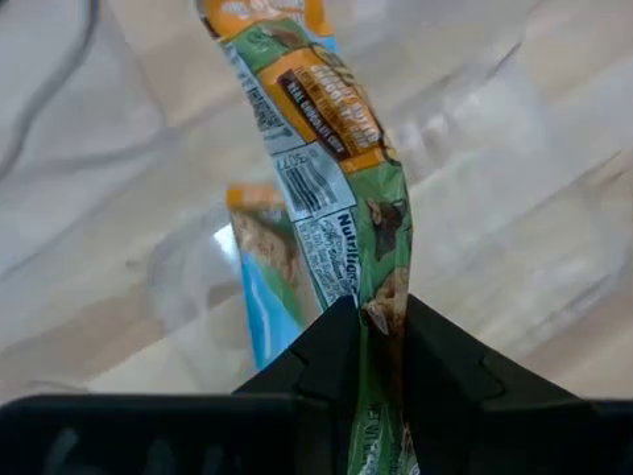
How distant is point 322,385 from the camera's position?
0.062 m

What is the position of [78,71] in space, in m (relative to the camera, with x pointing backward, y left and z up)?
(-0.217, 0.118, 0.082)

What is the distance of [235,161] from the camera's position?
0.219m

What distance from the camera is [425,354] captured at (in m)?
0.077

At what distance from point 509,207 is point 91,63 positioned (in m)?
0.227

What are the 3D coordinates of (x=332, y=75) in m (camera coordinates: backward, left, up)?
(-0.101, -0.004, 0.038)

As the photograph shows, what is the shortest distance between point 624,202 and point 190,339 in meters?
0.245

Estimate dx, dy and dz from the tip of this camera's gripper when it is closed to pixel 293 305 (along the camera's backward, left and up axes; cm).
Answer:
(-7.0, 2.6, -0.8)

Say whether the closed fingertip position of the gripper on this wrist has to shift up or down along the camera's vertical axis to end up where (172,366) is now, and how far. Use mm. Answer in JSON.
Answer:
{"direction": "down", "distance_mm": 42}

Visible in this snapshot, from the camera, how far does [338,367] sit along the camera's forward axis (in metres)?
0.068

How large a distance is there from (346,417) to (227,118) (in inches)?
7.16

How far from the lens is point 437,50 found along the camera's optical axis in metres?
0.230

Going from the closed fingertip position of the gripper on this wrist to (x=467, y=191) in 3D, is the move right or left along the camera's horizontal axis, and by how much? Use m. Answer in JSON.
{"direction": "right", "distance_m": 0.065}

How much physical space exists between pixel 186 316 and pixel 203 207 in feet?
0.177

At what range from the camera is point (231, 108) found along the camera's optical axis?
0.724ft

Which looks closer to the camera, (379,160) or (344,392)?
(344,392)

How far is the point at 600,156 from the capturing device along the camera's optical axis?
0.231m

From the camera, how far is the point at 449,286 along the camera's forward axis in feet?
0.721

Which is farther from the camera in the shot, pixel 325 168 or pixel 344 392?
pixel 325 168

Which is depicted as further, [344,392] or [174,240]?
[174,240]

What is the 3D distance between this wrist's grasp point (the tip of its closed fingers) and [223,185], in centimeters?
13.4

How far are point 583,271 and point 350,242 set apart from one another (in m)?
0.185

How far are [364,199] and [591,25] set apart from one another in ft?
0.763

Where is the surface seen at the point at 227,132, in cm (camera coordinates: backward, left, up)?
(-22.0, 4.5, 5.3)

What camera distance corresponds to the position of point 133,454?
0.037 m

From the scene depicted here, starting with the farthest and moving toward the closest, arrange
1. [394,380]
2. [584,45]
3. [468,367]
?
[584,45] → [394,380] → [468,367]

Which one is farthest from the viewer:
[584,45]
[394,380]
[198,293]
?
[584,45]
